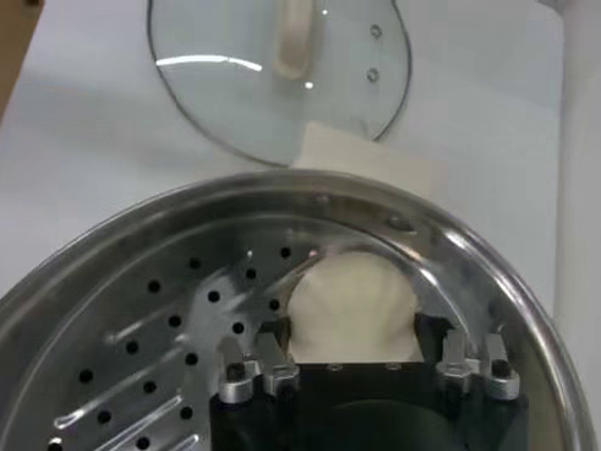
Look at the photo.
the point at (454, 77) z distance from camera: 48.4 centimeters.
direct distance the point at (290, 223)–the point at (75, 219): 23.9 centimeters.
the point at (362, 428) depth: 12.9 centimeters.
